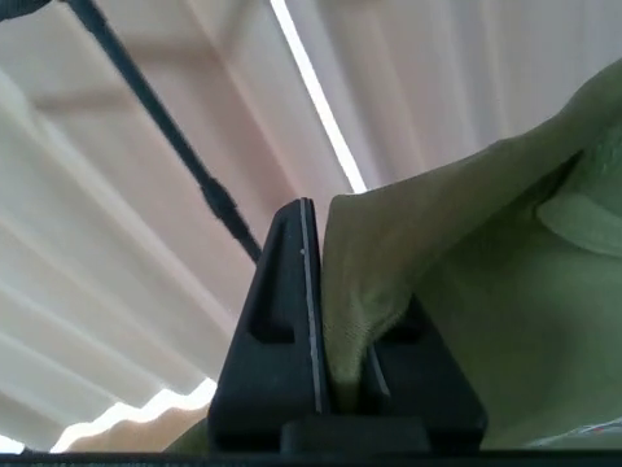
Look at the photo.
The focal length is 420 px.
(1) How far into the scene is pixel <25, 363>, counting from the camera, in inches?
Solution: 39.2
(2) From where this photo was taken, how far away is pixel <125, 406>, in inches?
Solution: 49.8
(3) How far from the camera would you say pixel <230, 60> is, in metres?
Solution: 0.624
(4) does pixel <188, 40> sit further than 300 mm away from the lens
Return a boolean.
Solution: true
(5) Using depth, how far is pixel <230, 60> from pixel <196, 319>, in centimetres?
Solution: 68.0
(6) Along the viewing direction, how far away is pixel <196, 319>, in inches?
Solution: 42.1
